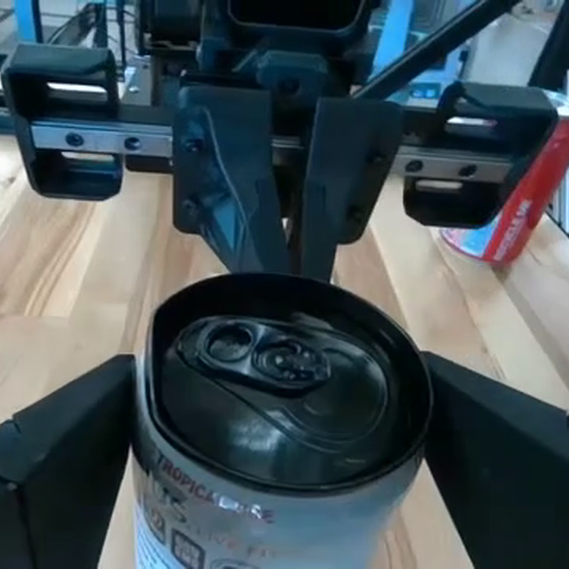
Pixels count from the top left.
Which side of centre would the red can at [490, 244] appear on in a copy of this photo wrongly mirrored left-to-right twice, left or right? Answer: right
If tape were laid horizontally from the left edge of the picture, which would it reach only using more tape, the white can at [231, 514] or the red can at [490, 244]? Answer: the red can
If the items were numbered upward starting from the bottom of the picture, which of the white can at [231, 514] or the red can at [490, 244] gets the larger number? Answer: the red can
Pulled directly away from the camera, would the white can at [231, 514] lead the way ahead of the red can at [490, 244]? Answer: no
